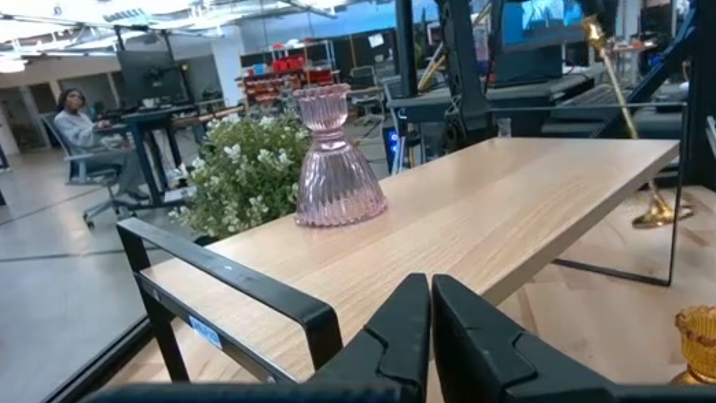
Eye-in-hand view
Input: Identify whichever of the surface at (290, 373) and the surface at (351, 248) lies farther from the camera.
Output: The more distant is the surface at (351, 248).
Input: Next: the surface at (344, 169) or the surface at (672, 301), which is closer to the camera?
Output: Closer: the surface at (344, 169)
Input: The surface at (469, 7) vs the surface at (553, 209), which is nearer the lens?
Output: The surface at (553, 209) is closest.
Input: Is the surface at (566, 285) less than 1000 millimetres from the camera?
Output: Yes
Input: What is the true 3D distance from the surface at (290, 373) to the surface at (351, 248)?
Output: About 116 millimetres apart.
